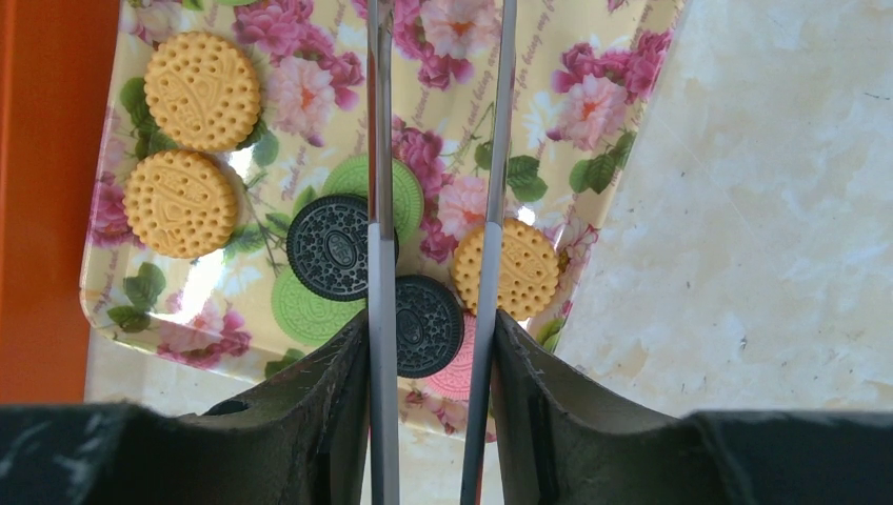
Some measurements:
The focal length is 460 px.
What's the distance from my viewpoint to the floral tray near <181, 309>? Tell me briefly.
From the viewpoint of this photo, the floral tray near <181, 309> is 8.7 inches away.
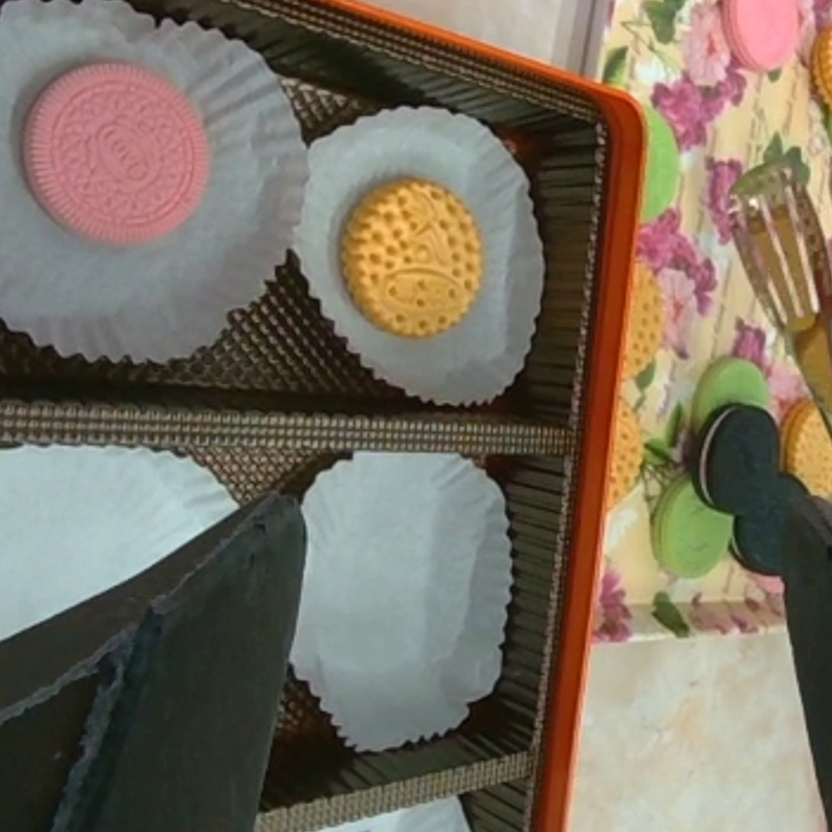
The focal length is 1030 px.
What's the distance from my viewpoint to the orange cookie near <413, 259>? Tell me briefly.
From the viewpoint of this photo, the orange cookie near <413, 259> is 12.3 inches away.
